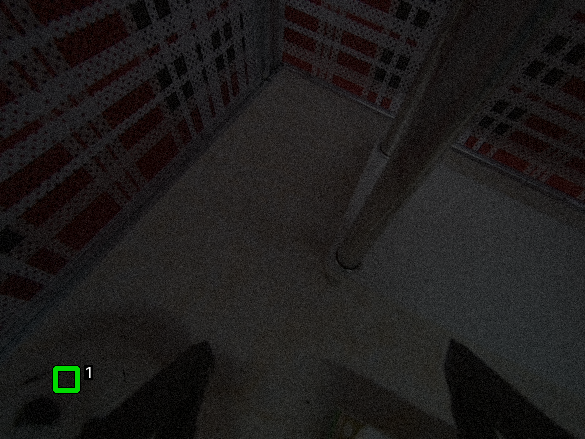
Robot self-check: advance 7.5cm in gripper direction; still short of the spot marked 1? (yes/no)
No
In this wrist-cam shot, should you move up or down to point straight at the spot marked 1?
Down, in the camera frame.
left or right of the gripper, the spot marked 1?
Left, that's it.
